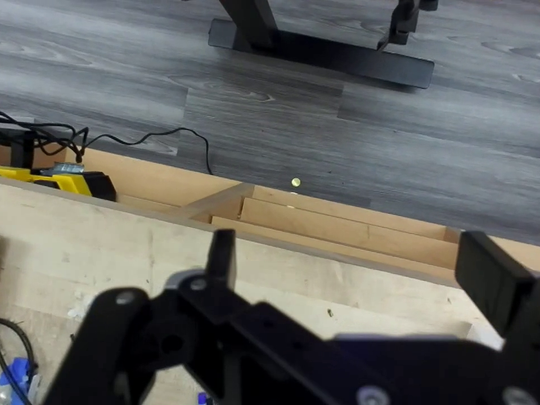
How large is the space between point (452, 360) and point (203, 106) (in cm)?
136.8

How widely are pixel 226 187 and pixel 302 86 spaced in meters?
0.419

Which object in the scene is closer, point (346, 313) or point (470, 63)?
point (346, 313)

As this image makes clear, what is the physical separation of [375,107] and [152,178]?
72.8cm

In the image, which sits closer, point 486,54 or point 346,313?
point 346,313

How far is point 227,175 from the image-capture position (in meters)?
1.400

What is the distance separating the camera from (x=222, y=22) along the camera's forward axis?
1.279 m

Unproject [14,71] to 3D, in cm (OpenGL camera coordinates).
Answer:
(-89.6, 45.9, -145.0)

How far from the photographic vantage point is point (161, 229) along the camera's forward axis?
450 mm

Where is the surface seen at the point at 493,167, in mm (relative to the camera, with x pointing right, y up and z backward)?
(697, 108, -1291)

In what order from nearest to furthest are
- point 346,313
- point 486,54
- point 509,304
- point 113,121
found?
point 509,304, point 346,313, point 486,54, point 113,121

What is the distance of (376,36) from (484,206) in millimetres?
635

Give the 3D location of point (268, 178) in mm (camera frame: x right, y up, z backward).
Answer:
(-5, 80, -1383)

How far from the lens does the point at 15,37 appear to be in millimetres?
1437

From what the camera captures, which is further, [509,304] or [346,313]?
[346,313]

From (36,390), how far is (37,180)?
11.85 inches

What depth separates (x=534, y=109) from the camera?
1260 millimetres

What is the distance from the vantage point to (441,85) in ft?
4.205

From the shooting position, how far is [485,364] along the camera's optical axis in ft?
0.286

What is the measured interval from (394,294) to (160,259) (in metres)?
0.254

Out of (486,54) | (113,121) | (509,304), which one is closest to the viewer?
(509,304)

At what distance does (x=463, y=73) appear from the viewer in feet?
4.168

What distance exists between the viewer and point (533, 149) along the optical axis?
127.2 cm
